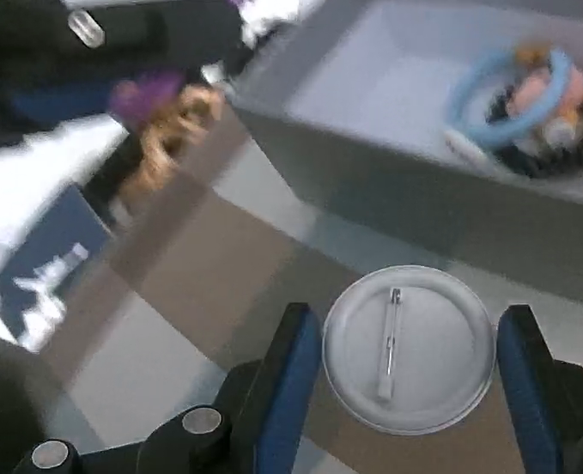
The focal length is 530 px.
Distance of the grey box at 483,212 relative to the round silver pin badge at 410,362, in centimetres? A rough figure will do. 5 centimetres
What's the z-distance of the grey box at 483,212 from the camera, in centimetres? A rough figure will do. 14 centimetres
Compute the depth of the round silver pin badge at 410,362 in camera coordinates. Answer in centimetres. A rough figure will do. 12 centimetres
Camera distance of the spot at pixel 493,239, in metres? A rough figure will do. 0.15 metres
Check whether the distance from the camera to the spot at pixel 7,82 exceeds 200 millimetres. No
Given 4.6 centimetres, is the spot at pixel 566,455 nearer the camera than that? No
